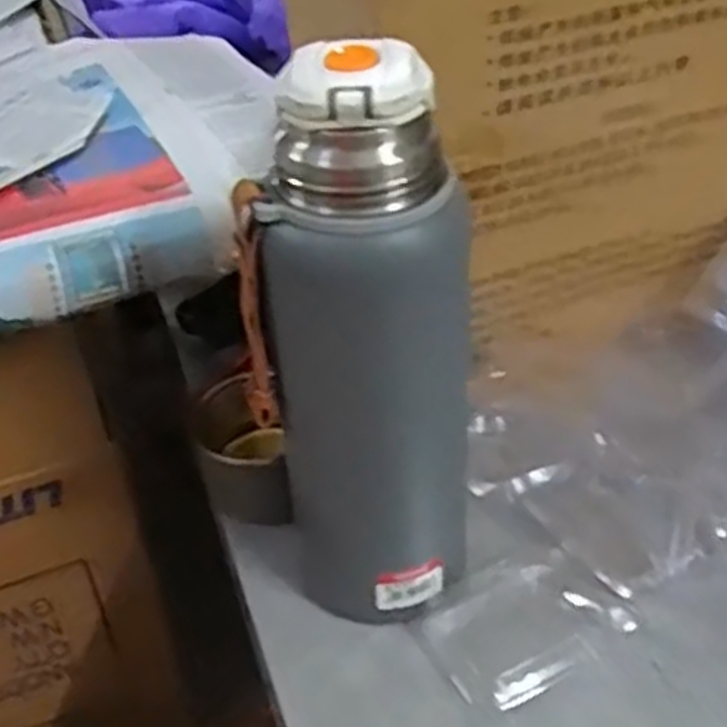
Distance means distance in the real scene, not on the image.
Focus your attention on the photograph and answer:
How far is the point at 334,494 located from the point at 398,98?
7.96 inches

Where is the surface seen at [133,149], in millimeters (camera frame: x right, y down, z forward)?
(-119, -110, 501)

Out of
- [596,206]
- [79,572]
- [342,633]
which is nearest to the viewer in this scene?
[342,633]

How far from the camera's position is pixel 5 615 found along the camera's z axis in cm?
64.4

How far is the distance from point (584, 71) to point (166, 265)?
225 millimetres

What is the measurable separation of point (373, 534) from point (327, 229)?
17.2 cm

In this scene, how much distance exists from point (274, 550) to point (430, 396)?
14.2cm

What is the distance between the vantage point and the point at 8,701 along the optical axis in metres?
0.696

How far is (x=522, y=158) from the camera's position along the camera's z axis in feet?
1.630

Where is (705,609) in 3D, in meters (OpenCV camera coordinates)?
(0.157, 0.113, 0.456)

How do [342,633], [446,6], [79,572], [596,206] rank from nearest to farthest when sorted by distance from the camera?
[446,6] → [342,633] → [596,206] → [79,572]

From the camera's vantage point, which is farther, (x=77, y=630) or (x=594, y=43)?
(x=77, y=630)

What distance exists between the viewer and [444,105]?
1.506 ft

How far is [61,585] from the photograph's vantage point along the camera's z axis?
0.650 meters

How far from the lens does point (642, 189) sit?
544mm

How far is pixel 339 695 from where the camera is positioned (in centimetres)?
44.4

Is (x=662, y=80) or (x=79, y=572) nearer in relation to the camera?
(x=662, y=80)

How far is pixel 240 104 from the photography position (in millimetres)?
538

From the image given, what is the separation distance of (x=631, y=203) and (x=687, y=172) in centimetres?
3.7

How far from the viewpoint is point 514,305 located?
1.822 feet

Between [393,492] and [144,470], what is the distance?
226 millimetres

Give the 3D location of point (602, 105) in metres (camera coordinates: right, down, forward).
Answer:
(0.123, -0.132, 0.497)

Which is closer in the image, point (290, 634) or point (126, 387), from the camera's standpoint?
point (290, 634)
